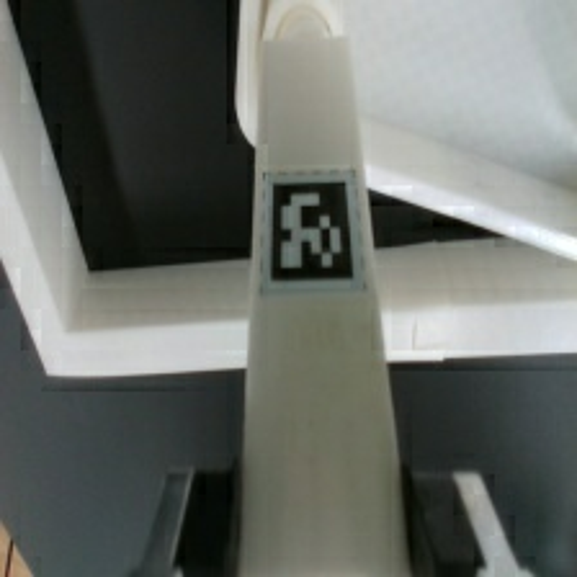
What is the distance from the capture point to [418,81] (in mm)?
185

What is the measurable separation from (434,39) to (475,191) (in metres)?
0.041

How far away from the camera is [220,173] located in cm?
21.6

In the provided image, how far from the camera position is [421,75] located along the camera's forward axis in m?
0.184

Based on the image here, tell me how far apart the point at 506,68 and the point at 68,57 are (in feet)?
0.667

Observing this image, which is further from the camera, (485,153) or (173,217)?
(173,217)

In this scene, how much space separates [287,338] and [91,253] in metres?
0.198

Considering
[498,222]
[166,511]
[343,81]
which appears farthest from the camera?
[498,222]

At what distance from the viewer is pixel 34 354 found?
27.6 cm

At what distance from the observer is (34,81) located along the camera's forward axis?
203 millimetres

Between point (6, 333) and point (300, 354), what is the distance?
27.0 cm

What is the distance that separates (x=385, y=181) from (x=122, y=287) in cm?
15.3

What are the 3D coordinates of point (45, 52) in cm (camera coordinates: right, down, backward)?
(-12.0, -6.3, -19.7)

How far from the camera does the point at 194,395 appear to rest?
0.925 ft

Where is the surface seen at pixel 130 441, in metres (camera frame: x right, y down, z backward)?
(-0.122, 0.067, -0.306)

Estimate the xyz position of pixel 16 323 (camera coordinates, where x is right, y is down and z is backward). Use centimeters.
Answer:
(-18.0, 1.4, -26.7)

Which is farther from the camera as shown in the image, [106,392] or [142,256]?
[106,392]

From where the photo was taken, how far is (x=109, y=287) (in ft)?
0.782

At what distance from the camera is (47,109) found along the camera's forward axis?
8.18 inches

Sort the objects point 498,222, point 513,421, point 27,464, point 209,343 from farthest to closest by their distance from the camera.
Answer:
point 27,464 > point 513,421 > point 209,343 > point 498,222

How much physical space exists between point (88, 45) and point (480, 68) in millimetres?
181

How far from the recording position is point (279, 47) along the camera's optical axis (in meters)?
0.115

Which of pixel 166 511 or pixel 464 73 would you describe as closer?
pixel 166 511
